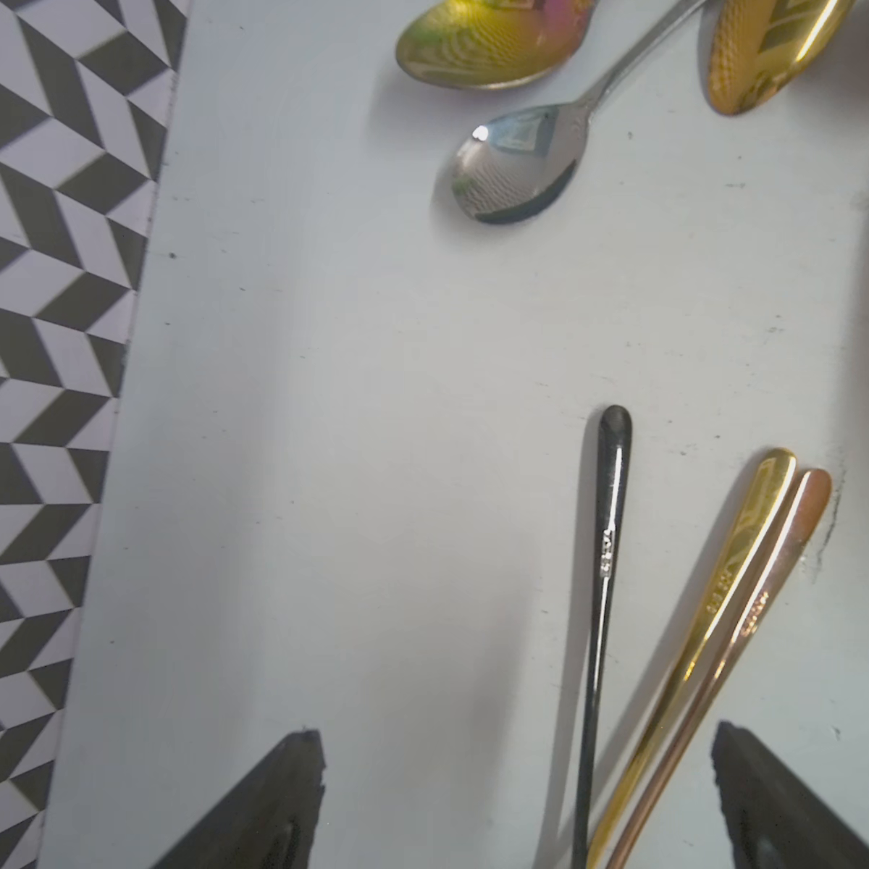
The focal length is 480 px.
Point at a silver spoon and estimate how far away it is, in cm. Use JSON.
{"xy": [515, 161], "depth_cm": 18.2}
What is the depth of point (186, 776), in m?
0.23
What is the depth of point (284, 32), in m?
0.22
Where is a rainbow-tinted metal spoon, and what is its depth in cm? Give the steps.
Position in the image: (476, 43)
Edge pixels: (397, 44), (579, 44)
Span in pixels = 579 - 397 = 182 px
Physical span: about 7.3 cm
Distance from the camera = focal length * physical span / span in pixels = 480 * 7.3 / 182 = 19.3 cm
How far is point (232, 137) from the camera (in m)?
0.23
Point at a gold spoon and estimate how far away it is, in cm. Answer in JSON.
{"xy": [771, 34], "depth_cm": 15.6}
